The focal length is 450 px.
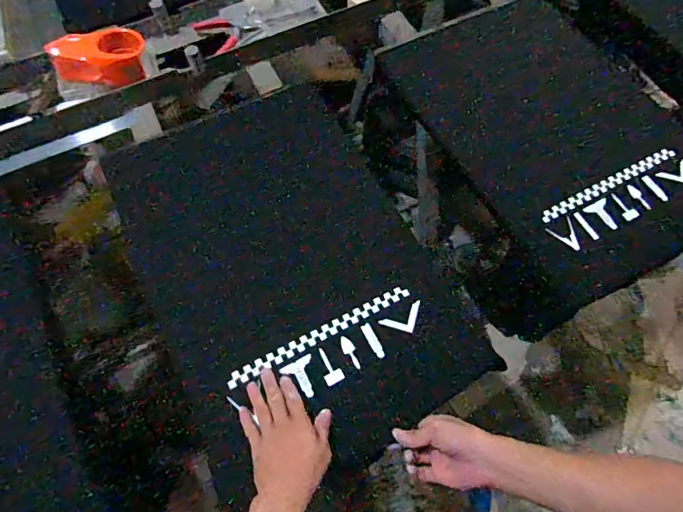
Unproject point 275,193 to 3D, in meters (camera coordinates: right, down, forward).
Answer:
(-0.105, -0.100, 0.718)

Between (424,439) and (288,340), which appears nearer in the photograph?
(424,439)

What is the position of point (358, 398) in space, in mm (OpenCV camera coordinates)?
(23, 195, 619)

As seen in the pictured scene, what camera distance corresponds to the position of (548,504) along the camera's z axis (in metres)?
0.50

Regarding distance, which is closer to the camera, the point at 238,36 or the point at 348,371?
the point at 348,371

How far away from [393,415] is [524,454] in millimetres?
165

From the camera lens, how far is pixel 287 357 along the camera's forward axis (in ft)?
2.11

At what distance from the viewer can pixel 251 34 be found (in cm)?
87.0

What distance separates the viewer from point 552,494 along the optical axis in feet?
1.64

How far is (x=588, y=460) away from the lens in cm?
49.2

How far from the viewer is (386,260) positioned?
69.1 centimetres

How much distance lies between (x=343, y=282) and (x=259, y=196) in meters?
0.19

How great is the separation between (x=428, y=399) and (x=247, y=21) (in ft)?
2.50

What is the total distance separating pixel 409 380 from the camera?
2.034 feet

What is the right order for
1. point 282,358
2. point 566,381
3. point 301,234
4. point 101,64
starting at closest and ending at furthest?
1. point 566,381
2. point 282,358
3. point 301,234
4. point 101,64

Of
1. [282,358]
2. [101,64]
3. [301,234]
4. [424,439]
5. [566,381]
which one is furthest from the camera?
[101,64]

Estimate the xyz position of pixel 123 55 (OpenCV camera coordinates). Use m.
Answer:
(-0.392, -0.359, 0.806)

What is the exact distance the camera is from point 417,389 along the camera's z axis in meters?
0.61

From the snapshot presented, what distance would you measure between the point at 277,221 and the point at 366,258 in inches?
6.04

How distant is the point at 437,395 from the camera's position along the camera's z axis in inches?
23.60

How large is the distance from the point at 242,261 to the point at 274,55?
44.7 cm

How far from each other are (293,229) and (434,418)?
0.34m

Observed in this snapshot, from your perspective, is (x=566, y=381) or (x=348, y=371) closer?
(x=566, y=381)
